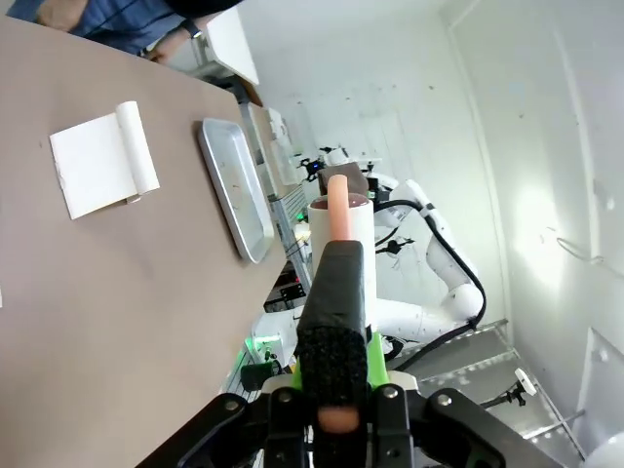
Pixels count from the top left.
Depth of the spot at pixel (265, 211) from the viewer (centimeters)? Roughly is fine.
About 105 centimeters
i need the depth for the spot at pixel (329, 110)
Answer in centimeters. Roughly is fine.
About 360 centimeters
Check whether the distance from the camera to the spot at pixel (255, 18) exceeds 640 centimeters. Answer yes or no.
No
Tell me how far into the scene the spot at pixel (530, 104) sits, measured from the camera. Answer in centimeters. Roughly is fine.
About 225 centimeters
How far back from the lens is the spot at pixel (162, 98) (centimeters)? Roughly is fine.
About 61 centimeters
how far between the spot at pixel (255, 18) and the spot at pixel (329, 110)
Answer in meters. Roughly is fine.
About 1.26 meters
